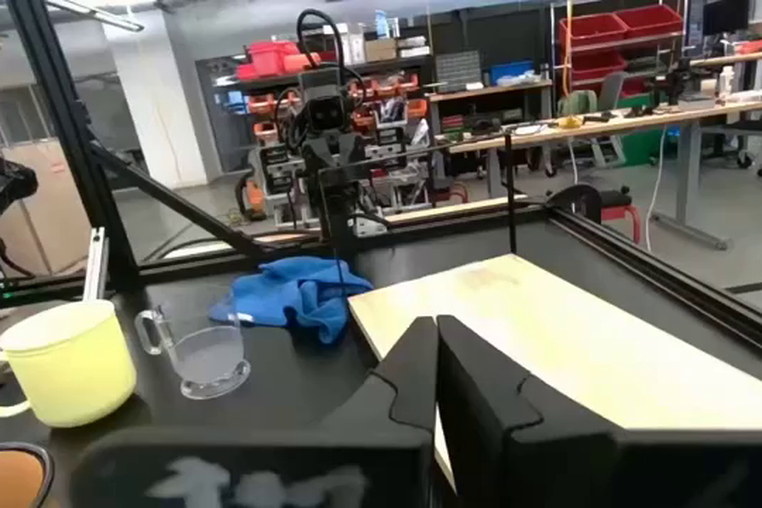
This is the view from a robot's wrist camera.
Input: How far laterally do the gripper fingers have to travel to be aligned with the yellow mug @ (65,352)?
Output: 28.2 centimetres to the left
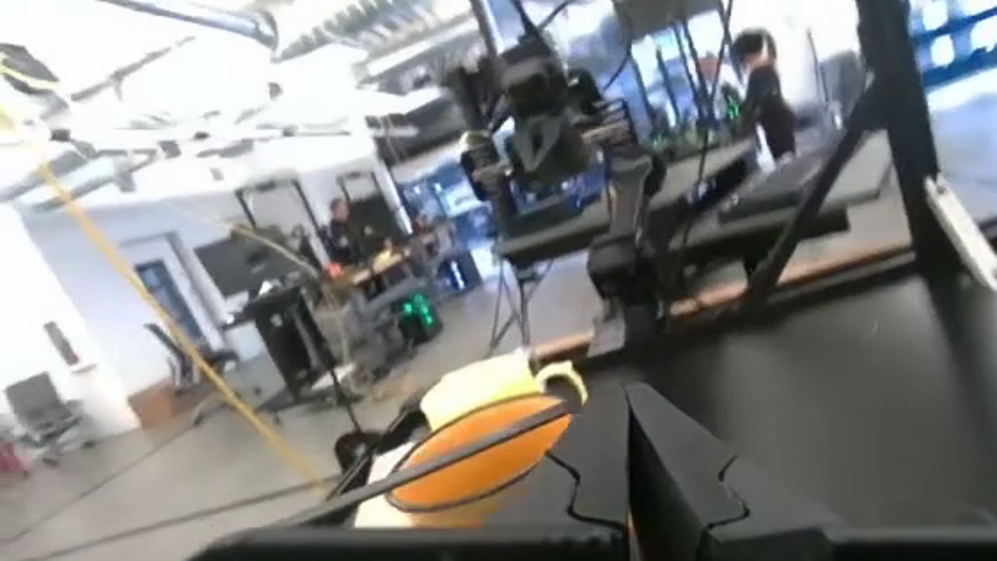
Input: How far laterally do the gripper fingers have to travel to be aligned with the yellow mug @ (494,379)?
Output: 7.1 centimetres to the left
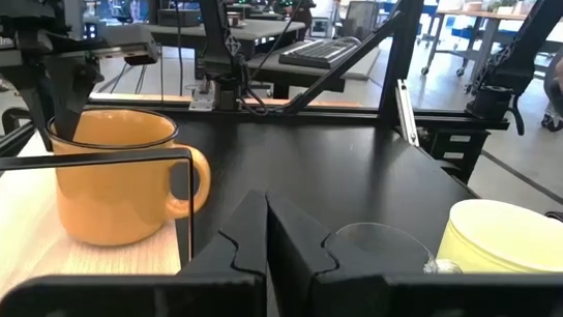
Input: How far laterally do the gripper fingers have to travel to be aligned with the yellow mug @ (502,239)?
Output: 19.5 centimetres to the right
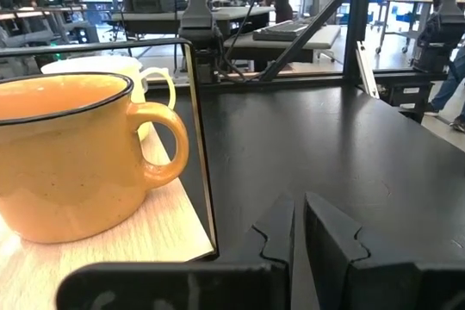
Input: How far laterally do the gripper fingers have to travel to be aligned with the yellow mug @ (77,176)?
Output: 13.7 centimetres to the left
